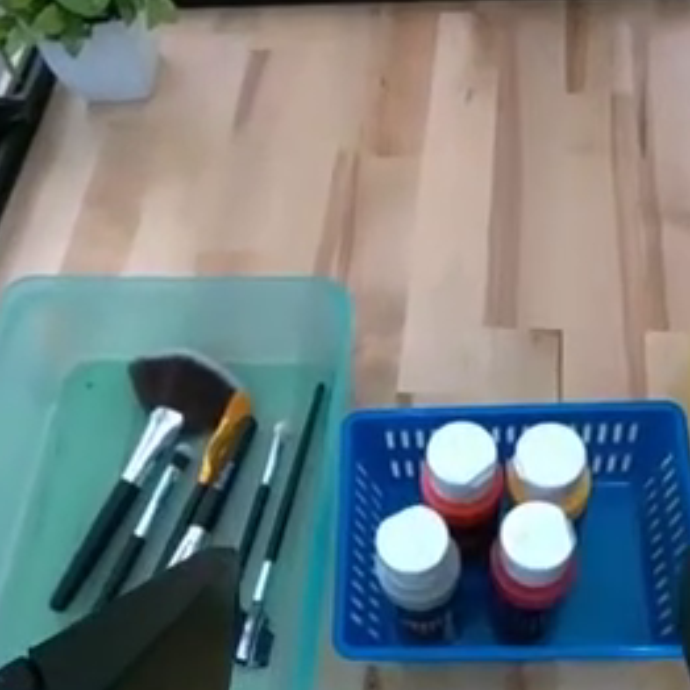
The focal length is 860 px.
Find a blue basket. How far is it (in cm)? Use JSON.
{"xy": [643, 520], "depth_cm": 41.1}
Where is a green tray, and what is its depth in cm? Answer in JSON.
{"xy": [46, 427], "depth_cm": 47.5}
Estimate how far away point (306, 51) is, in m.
0.60
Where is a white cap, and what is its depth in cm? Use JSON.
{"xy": [538, 533], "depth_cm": 31.2}
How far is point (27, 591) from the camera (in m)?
0.43
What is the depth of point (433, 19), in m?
0.60
